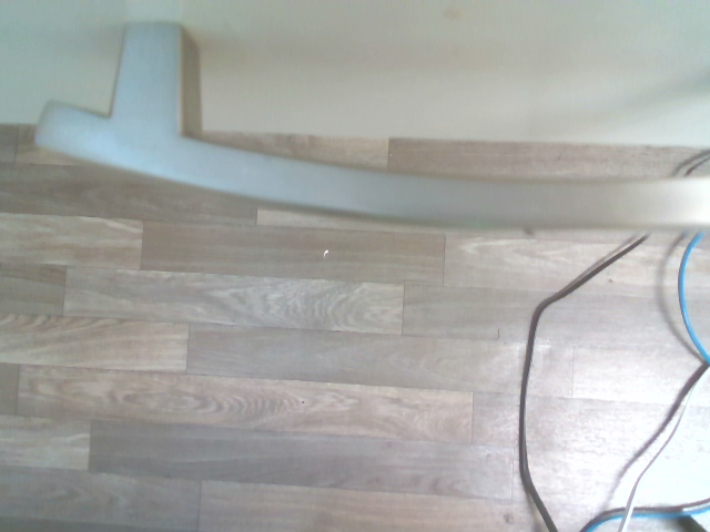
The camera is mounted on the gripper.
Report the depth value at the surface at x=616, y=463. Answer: Around 0.846m.
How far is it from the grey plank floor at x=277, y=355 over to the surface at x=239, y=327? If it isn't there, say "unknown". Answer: Around 0.062m.
